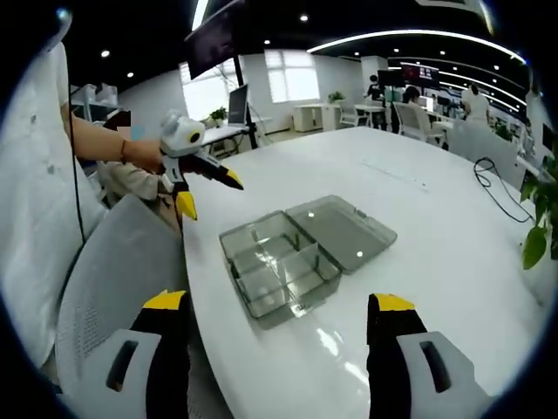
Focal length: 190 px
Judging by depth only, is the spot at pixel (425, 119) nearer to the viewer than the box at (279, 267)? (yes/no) No.
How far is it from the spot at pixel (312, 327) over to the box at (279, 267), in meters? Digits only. 0.088
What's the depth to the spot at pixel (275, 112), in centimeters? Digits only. 467.0
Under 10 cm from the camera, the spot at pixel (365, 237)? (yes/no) No.
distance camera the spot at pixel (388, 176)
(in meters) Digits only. 0.464
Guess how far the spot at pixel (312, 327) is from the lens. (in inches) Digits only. 7.4
